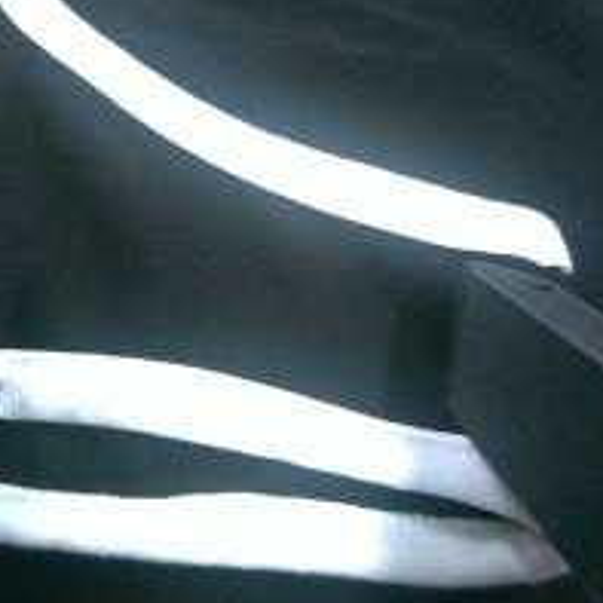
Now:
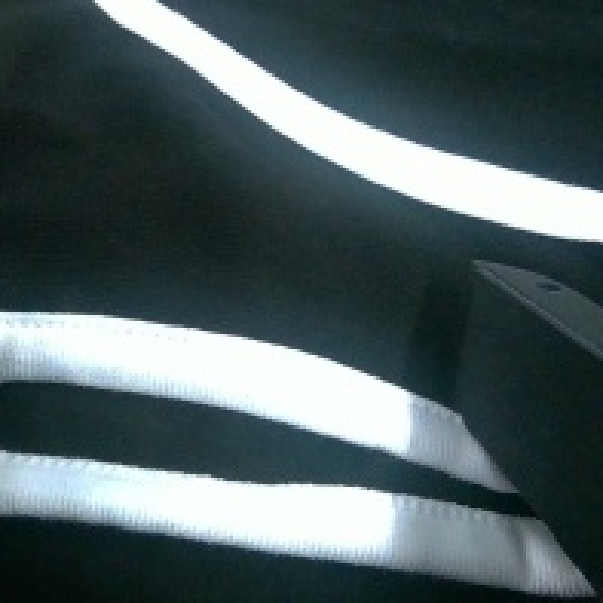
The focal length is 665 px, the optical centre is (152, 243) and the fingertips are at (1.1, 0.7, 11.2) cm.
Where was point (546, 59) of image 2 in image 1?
[438, 68]
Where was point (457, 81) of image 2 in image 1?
[359, 92]
